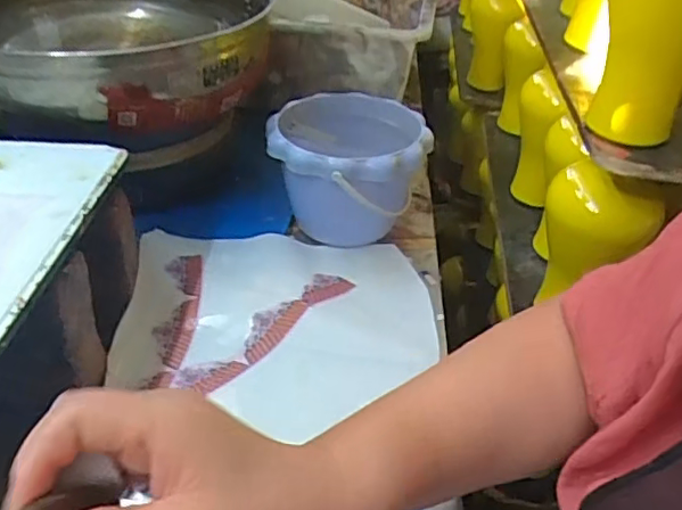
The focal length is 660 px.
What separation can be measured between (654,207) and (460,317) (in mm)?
579

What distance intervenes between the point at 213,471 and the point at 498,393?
0.165 meters

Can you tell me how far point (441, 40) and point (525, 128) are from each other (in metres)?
1.326

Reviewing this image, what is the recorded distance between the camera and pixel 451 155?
1.464m

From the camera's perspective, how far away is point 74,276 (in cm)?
44.7

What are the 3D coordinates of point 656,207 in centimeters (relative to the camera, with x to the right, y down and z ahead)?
(28.0, -4.2, 58.2)

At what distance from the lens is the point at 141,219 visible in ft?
2.099

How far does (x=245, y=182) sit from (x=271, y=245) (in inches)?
5.37

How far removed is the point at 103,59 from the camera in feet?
1.768

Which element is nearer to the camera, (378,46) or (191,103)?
(191,103)

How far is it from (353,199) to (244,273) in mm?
128

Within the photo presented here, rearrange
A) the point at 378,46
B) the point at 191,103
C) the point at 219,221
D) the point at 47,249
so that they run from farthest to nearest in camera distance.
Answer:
1. the point at 378,46
2. the point at 219,221
3. the point at 191,103
4. the point at 47,249

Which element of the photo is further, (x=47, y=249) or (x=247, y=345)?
(x=247, y=345)

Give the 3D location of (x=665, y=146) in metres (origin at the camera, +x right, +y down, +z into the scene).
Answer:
(0.265, -0.089, 0.536)

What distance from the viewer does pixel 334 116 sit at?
70.3cm

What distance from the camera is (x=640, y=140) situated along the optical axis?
1.728ft

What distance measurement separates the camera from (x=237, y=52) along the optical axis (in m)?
0.620

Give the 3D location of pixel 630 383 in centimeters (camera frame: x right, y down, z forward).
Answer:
(13.9, 6.2, 31.5)

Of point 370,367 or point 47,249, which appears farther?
point 370,367

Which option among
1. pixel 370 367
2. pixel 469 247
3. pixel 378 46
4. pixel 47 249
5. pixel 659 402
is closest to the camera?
pixel 659 402

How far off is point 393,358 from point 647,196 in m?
0.267

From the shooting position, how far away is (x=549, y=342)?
1.219 ft

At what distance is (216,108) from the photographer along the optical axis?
0.633 meters
